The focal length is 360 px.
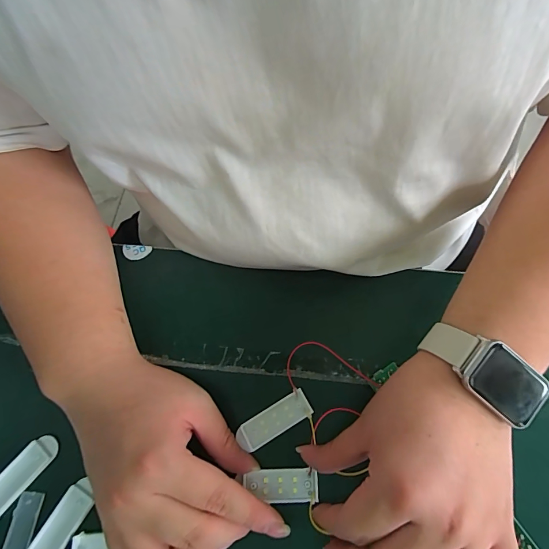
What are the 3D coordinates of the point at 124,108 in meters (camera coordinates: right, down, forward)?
(-0.077, -0.087, 0.192)

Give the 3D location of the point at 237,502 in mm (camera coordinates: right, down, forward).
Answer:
(-20, 131, 214)

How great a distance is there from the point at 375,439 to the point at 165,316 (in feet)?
0.624

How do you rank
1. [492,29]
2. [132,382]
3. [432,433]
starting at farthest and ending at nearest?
[132,382] → [432,433] → [492,29]

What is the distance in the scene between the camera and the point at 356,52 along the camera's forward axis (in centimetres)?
14.5

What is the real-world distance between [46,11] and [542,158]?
28.0 cm

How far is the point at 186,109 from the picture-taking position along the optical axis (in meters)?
0.191

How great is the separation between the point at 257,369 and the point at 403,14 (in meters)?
0.241

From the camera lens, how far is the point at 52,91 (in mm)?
192

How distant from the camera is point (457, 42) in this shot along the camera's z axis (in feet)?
0.437

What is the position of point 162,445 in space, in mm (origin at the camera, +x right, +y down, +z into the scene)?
(-63, 98, 217)

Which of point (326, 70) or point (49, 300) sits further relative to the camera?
point (49, 300)

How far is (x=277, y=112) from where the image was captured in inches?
7.37

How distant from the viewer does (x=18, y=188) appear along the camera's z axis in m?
0.276

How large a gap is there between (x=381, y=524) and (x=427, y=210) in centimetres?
18.5

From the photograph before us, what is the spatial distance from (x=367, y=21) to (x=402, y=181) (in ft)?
0.309

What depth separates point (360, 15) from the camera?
13.3 cm

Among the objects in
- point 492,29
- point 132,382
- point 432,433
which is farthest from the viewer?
point 132,382

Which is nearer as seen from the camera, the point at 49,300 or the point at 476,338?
the point at 476,338

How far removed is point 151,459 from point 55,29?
220 mm

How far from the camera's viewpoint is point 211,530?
21.3cm

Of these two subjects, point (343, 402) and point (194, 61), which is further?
point (343, 402)

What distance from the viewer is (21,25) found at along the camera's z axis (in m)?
0.168
